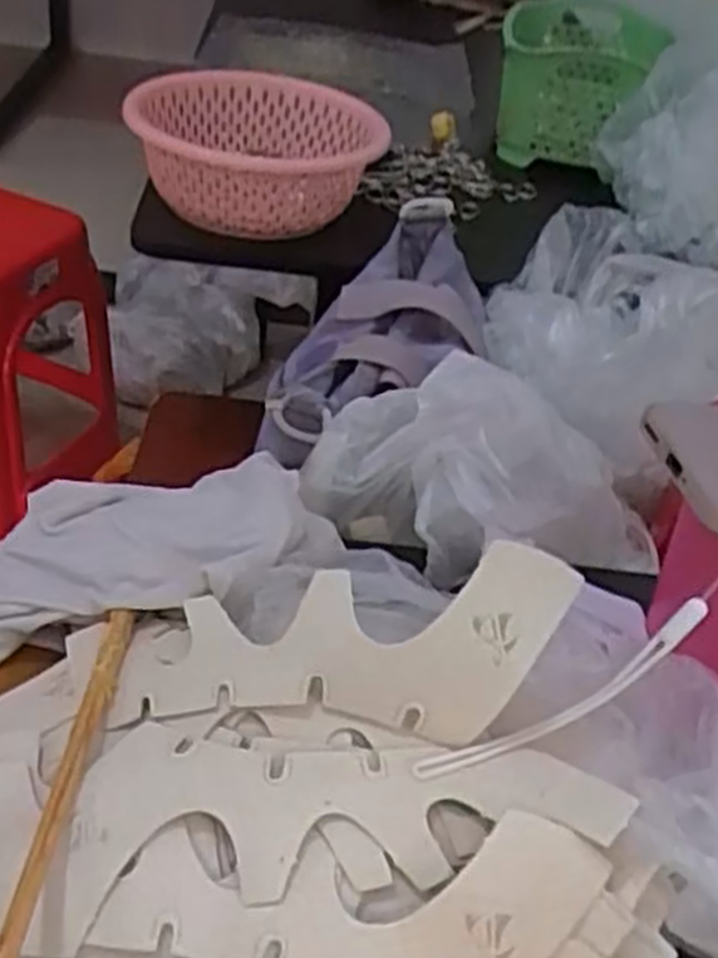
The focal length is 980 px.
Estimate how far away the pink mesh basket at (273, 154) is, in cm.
88.6
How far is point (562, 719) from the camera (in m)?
0.380
